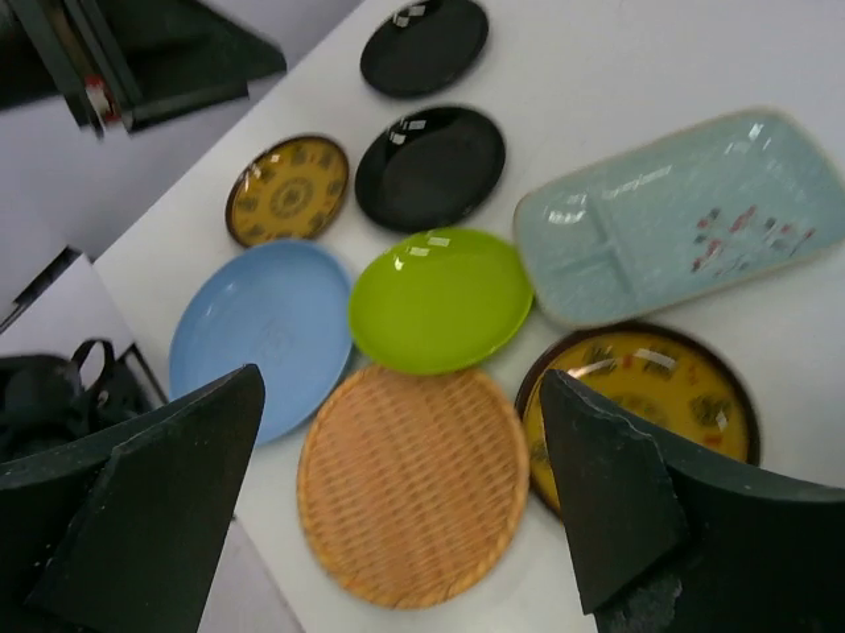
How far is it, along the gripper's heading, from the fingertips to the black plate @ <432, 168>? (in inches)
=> 13.8 inches
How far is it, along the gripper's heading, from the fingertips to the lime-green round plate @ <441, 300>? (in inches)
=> 8.2 inches
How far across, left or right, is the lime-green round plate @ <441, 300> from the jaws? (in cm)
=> 2.0 centimeters right
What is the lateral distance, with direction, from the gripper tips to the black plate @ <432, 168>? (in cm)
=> 1.3 centimeters right
